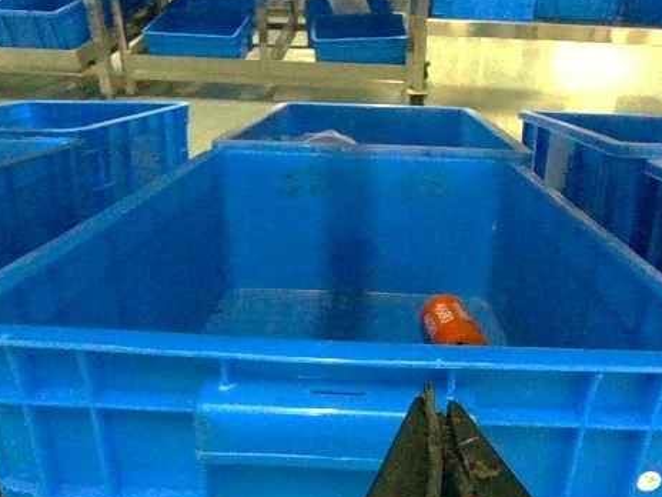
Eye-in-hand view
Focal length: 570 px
What's the camera's distance to the orange cap at pixel (451, 322) (cm)?
49.8 centimetres

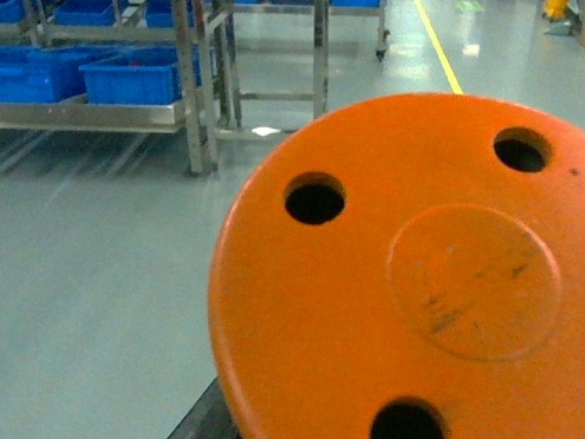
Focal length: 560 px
What's the camera's distance to the orange cap at pixel (473, 315) (cm)?
7.5 centimetres

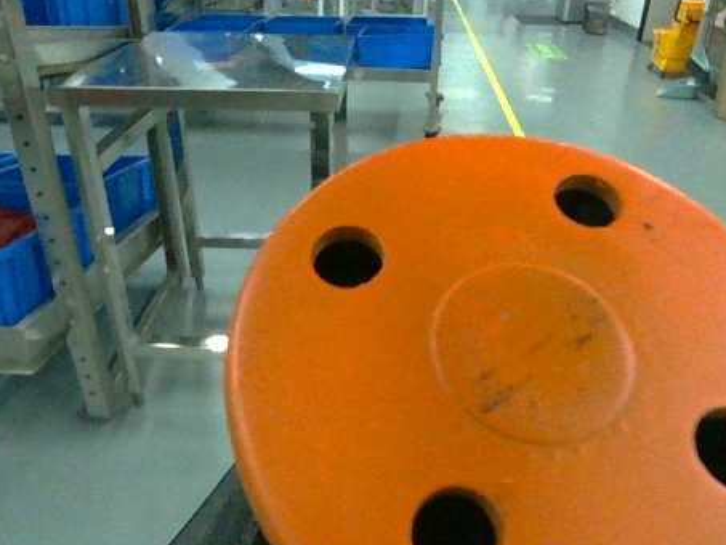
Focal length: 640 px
What's the camera's distance to the round orange cap at pixel (531, 407) (cm)?
7.7 centimetres

